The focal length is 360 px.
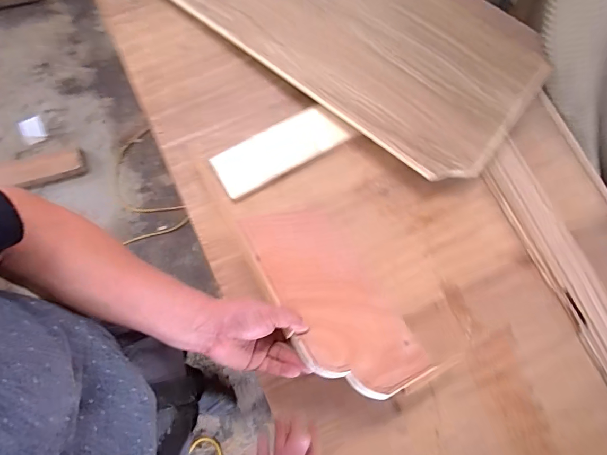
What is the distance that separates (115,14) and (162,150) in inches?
12.17

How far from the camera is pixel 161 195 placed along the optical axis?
141.6cm

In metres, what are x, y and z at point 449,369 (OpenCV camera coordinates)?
(0.251, 0.245, 0.618)

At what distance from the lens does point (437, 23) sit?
0.722 m

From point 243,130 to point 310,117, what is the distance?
0.428ft

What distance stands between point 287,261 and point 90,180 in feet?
4.022

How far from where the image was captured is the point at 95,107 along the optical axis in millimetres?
1450

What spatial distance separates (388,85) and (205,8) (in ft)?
1.286

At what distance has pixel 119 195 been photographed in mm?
1402

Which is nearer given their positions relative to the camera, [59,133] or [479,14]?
[479,14]

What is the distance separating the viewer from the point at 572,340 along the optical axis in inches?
24.98

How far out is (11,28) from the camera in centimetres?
145.6

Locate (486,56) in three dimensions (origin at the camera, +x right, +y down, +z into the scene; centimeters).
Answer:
(35.9, -33.7, 70.4)

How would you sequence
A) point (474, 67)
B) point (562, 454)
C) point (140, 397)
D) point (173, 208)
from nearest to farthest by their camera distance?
point (140, 397) < point (562, 454) < point (474, 67) < point (173, 208)

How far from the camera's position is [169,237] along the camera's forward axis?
54.97 inches

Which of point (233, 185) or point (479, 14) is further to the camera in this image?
point (479, 14)

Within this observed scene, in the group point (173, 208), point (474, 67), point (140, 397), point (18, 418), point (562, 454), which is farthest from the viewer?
point (173, 208)

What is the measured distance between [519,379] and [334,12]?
0.776m

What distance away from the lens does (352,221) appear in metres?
0.657

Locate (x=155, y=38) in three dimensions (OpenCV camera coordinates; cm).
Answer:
(-29.7, -37.7, 70.5)

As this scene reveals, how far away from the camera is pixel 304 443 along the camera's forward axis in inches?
16.45

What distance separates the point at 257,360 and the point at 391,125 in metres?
0.481

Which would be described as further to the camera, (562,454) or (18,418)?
(562,454)
